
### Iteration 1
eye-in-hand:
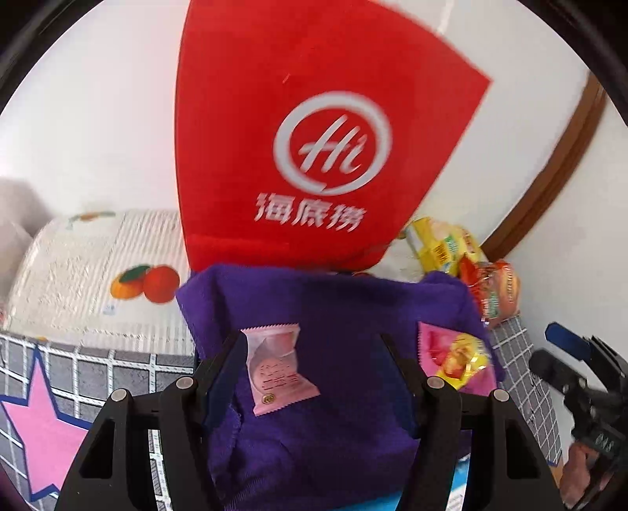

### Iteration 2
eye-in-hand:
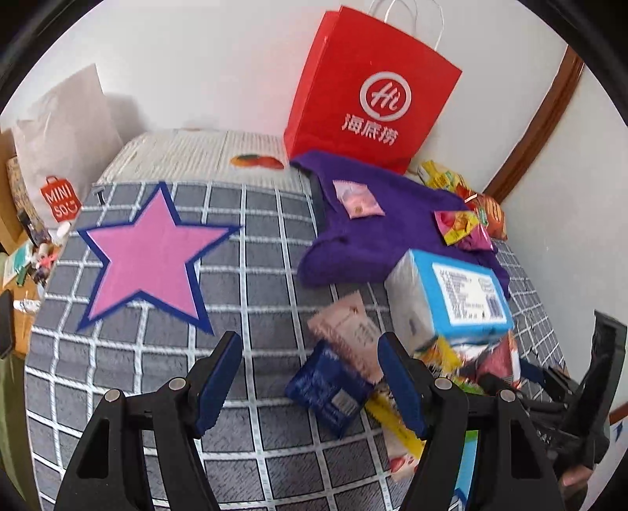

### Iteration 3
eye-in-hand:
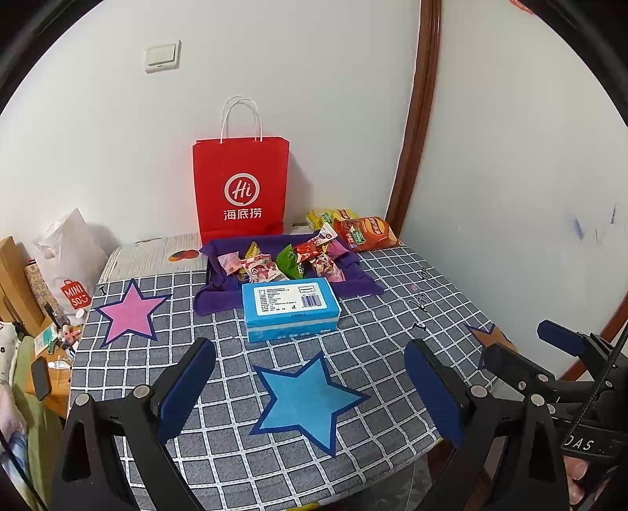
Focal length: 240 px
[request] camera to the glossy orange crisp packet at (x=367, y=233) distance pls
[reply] Roughly 653mm.
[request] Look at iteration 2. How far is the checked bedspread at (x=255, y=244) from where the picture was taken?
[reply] Maybe 233mm.
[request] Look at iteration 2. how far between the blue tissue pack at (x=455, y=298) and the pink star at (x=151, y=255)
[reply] roughly 283mm
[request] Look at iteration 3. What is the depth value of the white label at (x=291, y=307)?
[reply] 379mm or so.
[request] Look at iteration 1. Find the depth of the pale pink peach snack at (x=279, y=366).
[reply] It's roughly 181mm from the lens.
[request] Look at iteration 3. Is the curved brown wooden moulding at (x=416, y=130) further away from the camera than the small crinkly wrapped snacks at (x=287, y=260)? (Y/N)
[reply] Y
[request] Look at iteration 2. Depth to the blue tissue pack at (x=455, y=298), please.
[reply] Roughly 192mm.
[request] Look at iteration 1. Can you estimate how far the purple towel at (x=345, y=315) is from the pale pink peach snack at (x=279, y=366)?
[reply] I get 92mm.
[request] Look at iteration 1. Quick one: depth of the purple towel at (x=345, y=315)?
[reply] Approximately 243mm.
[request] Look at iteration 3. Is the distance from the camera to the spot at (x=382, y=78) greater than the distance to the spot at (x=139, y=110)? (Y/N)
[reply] Y
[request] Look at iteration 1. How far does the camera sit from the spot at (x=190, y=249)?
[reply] It's roughly 211mm from the lens.
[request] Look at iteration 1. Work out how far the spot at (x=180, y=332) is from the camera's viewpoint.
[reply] It's about 193mm away.
